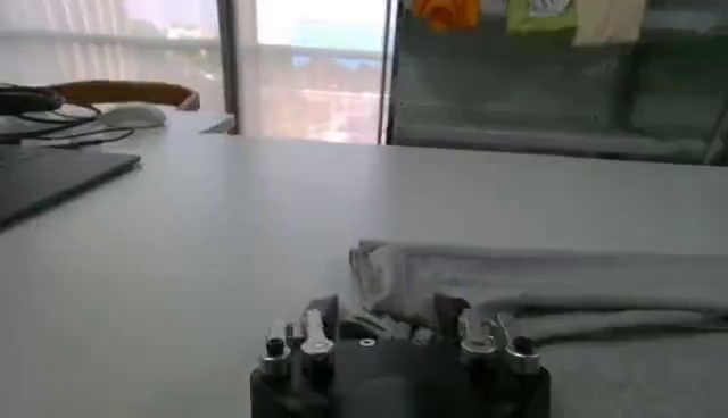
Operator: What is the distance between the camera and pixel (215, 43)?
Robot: 1650 millimetres
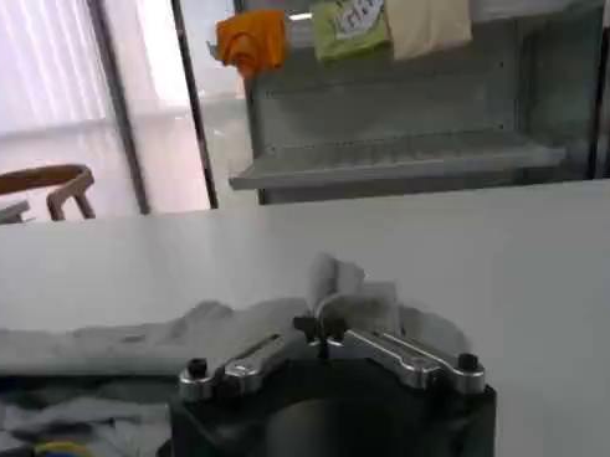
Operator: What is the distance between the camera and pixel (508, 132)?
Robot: 1321 millimetres
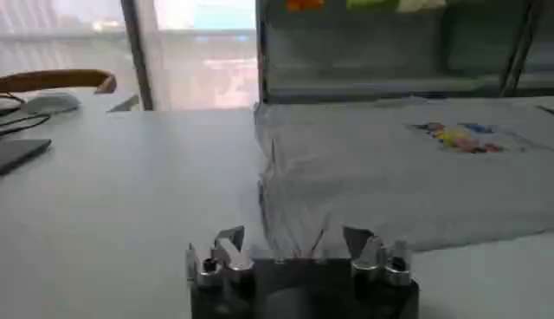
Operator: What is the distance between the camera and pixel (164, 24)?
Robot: 1561 millimetres
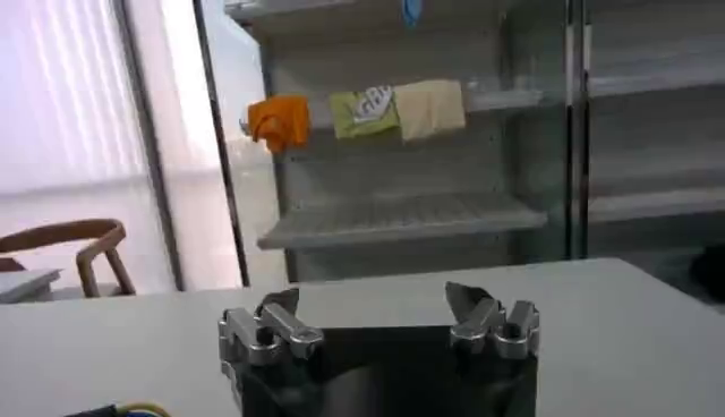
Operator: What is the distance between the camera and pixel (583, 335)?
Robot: 410 millimetres
